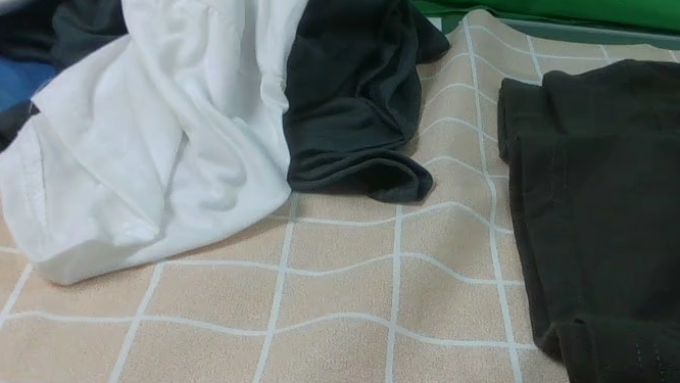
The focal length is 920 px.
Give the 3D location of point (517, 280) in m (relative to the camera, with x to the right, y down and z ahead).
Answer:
(0.079, 0.039, 0.403)

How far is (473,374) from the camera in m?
0.346

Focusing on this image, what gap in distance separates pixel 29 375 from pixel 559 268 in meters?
0.217

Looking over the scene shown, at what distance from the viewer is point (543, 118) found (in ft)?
1.725

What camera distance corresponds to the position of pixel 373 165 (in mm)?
467

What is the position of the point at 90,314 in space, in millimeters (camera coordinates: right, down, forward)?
(-99, 49, 379)

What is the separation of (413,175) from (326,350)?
0.428ft

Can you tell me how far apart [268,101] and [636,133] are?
0.678 feet

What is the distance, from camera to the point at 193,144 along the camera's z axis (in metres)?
0.436

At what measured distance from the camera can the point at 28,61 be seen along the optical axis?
51.3 cm

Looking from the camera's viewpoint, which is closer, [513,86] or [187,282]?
[187,282]

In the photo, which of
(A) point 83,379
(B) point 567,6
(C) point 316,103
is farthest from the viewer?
(B) point 567,6

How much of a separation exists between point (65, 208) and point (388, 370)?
0.508 feet

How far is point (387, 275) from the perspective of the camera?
406 millimetres

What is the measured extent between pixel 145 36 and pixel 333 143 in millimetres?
103

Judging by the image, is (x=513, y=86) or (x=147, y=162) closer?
(x=147, y=162)

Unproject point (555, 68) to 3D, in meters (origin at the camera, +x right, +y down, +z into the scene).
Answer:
(0.144, -0.082, 0.611)

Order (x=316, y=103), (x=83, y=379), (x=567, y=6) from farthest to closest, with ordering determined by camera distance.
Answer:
(x=567, y=6), (x=316, y=103), (x=83, y=379)

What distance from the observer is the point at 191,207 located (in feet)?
1.387

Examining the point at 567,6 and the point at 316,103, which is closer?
the point at 316,103

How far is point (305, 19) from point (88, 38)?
0.114 metres

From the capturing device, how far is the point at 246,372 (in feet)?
1.147

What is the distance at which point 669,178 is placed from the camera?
0.457 m
